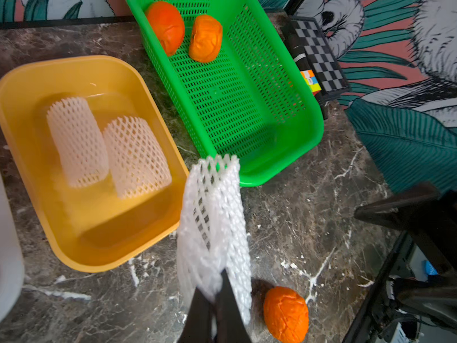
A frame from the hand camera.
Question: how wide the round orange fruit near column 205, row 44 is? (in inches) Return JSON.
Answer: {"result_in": 2.3}

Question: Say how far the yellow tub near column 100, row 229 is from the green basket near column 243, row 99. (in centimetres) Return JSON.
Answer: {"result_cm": 35.7}

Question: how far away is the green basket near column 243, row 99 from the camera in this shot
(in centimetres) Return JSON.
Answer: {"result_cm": 43.3}

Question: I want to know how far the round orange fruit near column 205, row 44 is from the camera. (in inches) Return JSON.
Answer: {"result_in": 14.6}

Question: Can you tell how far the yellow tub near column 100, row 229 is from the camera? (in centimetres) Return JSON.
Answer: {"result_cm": 26.3}

